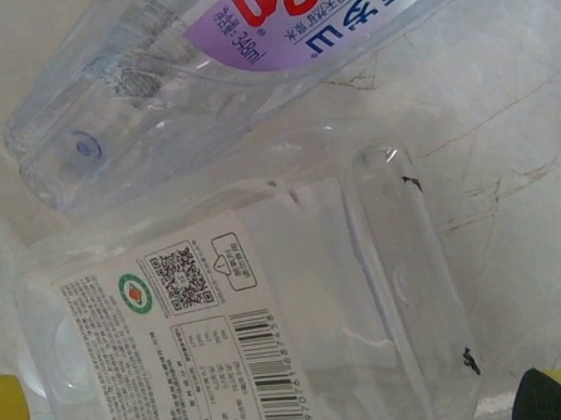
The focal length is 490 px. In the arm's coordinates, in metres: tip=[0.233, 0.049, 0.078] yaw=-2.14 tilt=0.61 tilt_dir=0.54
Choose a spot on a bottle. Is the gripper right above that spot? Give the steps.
Bottle: pixel (247, 4)
Spot straight below the gripper: (319, 353)
Error right in the picture ~ -0.014 m
Error up in the picture ~ 0.074 m
Picture right, in the arm's axes = (cos(yaw), sin(yaw)) = (cos(-2.14), sin(-2.14)) = (-0.539, -0.842)
Picture up, in the arm's axes = (-sin(yaw), cos(yaw)) = (0.842, -0.539)
Move = error right * picture right + error up * picture up = -0.014 * (-0.539, -0.842) + 0.074 * (0.842, -0.539) = (0.070, -0.028) m
Target = tip + move = (0.233, 0.049) + (0.070, -0.028) = (0.303, 0.021) m
Length of the move = sqrt(0.070**2 + (-0.028)**2) = 0.075 m
Lined up (within 0.02 m)? 0.075 >= 0.02, so no
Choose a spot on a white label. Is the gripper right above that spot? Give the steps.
White label: pixel (191, 354)
Spot straight below the gripper: (319, 353)
Error right in the picture ~ -0.038 m
Error up in the picture ~ -0.011 m
Picture right, in the arm's axes = (cos(yaw), sin(yaw)) = (cos(-2.14), sin(-2.14)) = (-0.539, -0.842)
Picture up, in the arm's axes = (-sin(yaw), cos(yaw)) = (0.842, -0.539)
Move = error right * picture right + error up * picture up = -0.038 * (-0.539, -0.842) + (-0.011) * (0.842, -0.539) = (0.011, 0.038) m
Target = tip + move = (0.233, 0.049) + (0.011, 0.038) = (0.244, 0.087) m
Length of the move = sqrt(0.011**2 + 0.038**2) = 0.040 m
Lined up (within 0.02 m)? 0.040 >= 0.02, so no
